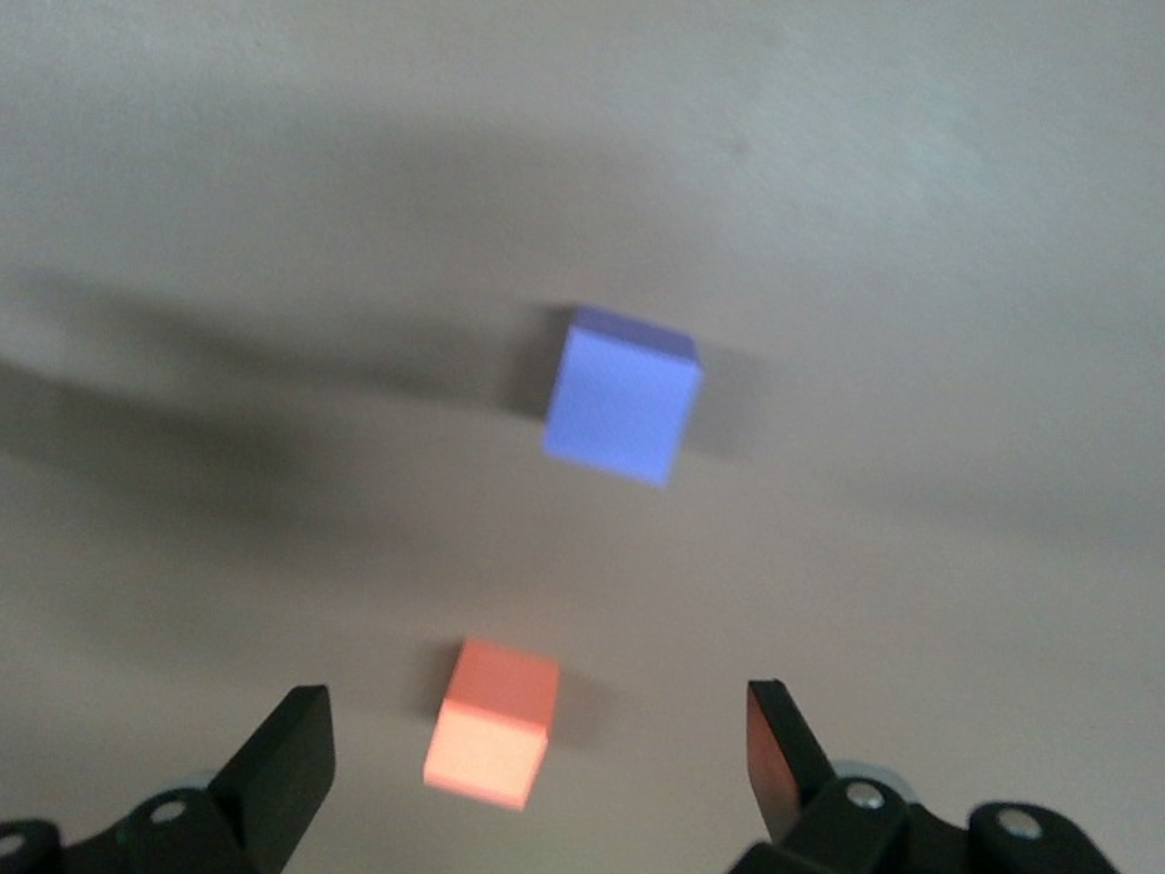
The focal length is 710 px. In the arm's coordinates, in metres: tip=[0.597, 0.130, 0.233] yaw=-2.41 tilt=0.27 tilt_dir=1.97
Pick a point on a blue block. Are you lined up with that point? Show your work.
Blue block: at (628, 372)
Spot straight below the gripper: (592, 432)
Error right in the image ≈ 0.017 m
Error up in the image ≈ 0.029 m
Image right, in the arm's axes = (cos(yaw), sin(yaw)) = (cos(-2.41), sin(-2.41)) = (-0.744, -0.668)
Image up, in the arm's axes = (-sin(yaw), cos(yaw)) = (0.668, -0.744)
Move = error right * image right + error up * image up = 0.017 * (-0.744, -0.668) + 0.029 * (0.668, -0.744) = (0.007, -0.033) m
New position = tip + move = (0.597, 0.130) + (0.007, -0.033) = (0.604, 0.097) m
Length of the move = sqrt(0.007^2 + (-0.033)^2) = 0.034 m
Lined up (within 0.02 m)? 0.034 >= 0.02, so no
